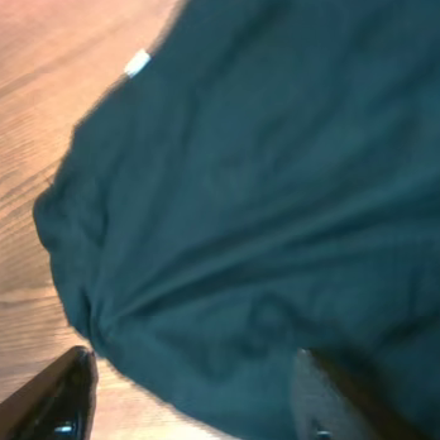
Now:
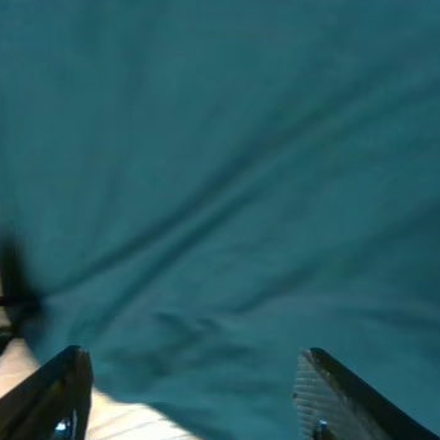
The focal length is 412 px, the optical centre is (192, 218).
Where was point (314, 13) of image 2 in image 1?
[343, 93]
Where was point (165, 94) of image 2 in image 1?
[195, 128]
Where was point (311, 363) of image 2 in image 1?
on the gripper
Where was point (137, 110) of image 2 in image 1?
[162, 138]
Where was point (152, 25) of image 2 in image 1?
[199, 72]
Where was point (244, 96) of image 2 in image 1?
[271, 143]
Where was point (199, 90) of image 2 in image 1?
[230, 131]
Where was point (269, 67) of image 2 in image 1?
[299, 125]
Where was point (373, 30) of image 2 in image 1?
[386, 115]
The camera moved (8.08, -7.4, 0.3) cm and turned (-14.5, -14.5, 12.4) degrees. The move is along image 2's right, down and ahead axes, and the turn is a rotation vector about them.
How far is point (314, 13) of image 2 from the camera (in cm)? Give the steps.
In image 1: (343, 93)
Lens distortion: small
With the camera's turn undone = (343, 93) rotated by (14.5, 14.5, -12.4) degrees = (455, -116)
Shift in x = 455 - 314 = 141 px
Pixels from centre = 455 - 192 = 263 px
Depth = (focal length · move right - pixels from centre · move ahead) / shift = (412 · 8.08 - 263 · 0.3) / 141 = (3328.96 - 78.9) / 141 = 3250.06 / 141 = 23.1 cm
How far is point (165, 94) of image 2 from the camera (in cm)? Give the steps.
In image 1: (195, 128)
Lens distortion: small
With the camera's turn undone = (195, 128) rotated by (14.5, 14.5, -12.4) degrees = (272, -5)
Shift in x = 272 - 165 = 107 px
Pixels from centre = 272 - 192 = 80 px
Depth = (focal length · move right - pixels from centre · move ahead) / shift = (412 · 8.08 - 80 · 0.3) / 107 = (3328.96 - 24) / 107 = 3304.96 / 107 = 30.9 cm
